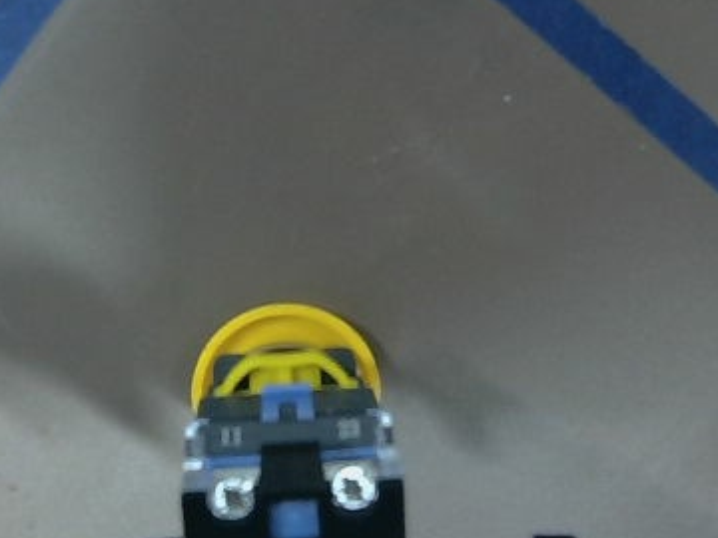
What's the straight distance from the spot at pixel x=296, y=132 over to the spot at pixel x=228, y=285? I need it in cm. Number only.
3.4
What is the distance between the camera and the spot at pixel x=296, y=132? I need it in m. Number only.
0.182
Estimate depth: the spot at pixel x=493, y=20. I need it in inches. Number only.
7.1
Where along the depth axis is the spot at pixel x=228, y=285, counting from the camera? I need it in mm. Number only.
188
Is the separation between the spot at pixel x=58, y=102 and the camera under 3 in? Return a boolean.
false
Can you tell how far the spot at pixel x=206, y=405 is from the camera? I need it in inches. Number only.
5.7
